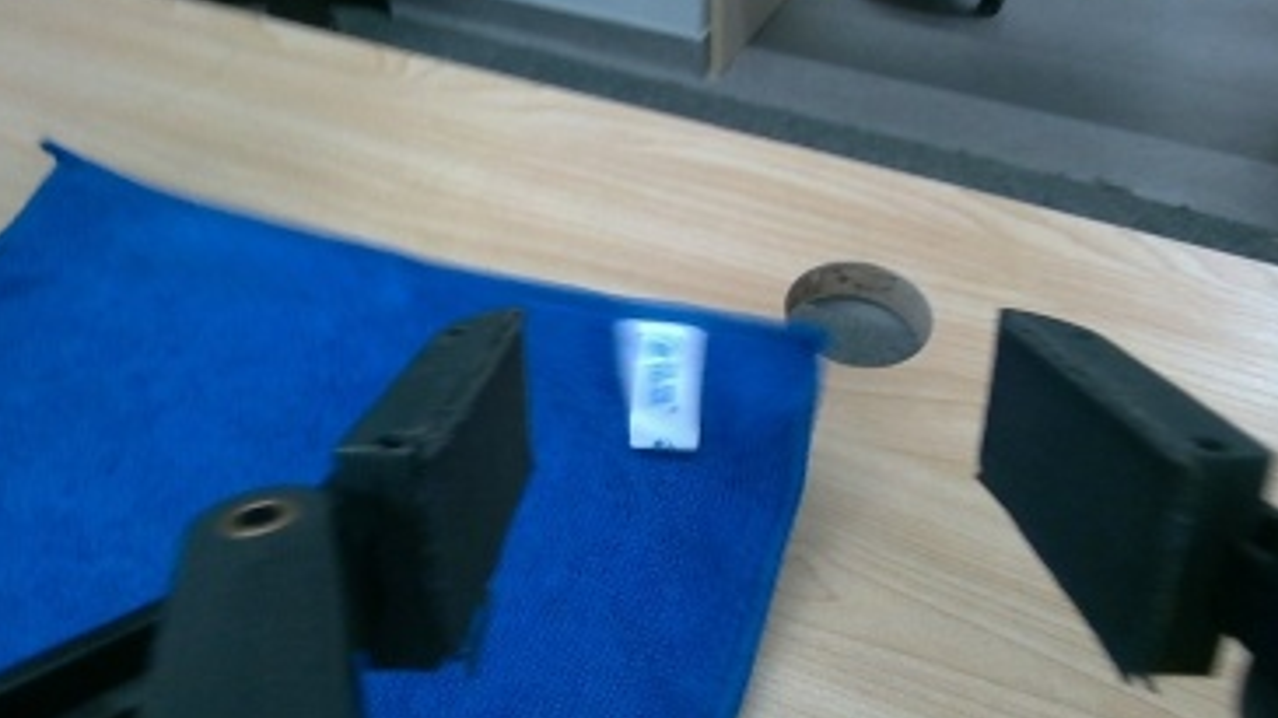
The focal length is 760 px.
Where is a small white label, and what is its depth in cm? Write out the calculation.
Location: (663, 383)
Edge pixels: (621, 385), (702, 385)
Size in the image = 702 − 621 = 81 px
Real size ≈ 2.4 cm
Depth = focal length × real size ÷ size in the image = 760 × 2.4 ÷ 81 = 22.5 cm
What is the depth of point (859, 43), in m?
1.584
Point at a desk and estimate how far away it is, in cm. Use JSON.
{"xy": [859, 313], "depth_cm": 26.6}
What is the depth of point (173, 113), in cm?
35.1
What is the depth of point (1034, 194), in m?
1.234
